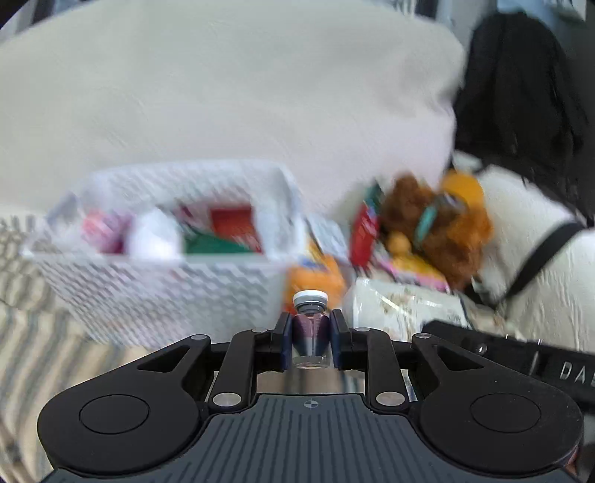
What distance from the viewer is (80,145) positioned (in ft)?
1.195

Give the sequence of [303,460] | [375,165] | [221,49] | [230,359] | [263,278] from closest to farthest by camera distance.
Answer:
[303,460]
[230,359]
[263,278]
[221,49]
[375,165]

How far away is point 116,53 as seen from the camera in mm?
305

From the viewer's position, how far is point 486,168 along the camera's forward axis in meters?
0.463

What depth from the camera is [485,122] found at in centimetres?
45.3

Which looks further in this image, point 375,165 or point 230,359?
point 375,165

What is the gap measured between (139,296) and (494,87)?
2.320ft

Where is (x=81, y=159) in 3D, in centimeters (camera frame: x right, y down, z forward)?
(-42.8, -17.5, 37.7)

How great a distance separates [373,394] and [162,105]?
498mm

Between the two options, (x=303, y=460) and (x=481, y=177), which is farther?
(x=481, y=177)

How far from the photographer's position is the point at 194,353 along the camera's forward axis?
0.267ft

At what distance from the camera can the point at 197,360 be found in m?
0.078

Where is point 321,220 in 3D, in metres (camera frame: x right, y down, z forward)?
(0.027, -0.053, 0.477)

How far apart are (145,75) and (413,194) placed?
514mm

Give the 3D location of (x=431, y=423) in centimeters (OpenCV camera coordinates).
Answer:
(2.7, 3.8, 4.8)

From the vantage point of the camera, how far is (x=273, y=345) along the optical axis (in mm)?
98

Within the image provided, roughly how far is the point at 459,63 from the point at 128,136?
0.692 meters

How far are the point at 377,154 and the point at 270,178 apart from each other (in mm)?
236

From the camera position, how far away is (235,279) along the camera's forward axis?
0.227 meters

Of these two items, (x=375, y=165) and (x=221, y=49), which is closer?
(x=221, y=49)

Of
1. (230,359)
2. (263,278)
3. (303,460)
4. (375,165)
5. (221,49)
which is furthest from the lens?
(375,165)

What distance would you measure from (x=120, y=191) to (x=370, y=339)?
420 mm

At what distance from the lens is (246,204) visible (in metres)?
0.383
